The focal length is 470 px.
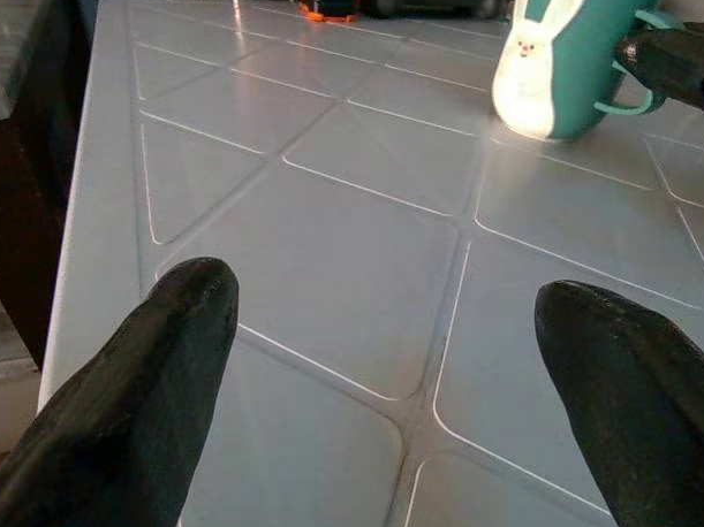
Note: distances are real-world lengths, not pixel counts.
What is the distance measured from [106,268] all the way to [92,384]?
12.5cm

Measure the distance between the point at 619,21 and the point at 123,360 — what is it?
0.289 m

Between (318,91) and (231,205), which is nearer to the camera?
(231,205)

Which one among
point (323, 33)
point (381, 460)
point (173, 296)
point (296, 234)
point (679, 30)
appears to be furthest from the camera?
point (323, 33)

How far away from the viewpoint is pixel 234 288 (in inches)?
3.95

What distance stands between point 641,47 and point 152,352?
0.279 metres

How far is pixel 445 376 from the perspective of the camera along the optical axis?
0.149 m

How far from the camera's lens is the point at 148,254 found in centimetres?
18.1

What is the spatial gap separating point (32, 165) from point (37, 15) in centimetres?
20.5

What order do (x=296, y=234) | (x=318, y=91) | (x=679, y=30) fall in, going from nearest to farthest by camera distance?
(x=296, y=234) → (x=679, y=30) → (x=318, y=91)

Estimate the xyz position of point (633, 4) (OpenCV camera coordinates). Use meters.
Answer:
(0.146, -0.135, 0.242)

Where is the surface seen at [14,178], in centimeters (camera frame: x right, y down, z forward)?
(-23.5, -5.9, 32.8)

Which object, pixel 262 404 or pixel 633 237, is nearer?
pixel 262 404

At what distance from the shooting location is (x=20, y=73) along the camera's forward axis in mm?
334

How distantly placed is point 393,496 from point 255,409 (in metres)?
0.044

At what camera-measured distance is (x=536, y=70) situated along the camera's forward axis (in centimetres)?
28.0

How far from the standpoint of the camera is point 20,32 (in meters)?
0.386

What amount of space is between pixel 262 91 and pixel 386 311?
230 mm

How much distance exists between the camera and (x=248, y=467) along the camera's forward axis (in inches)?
4.65

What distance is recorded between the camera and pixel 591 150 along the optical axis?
312 mm

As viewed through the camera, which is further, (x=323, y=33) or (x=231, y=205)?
(x=323, y=33)

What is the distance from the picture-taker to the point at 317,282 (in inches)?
7.02

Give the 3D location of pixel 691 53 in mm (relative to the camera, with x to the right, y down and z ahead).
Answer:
(160, -99, 220)
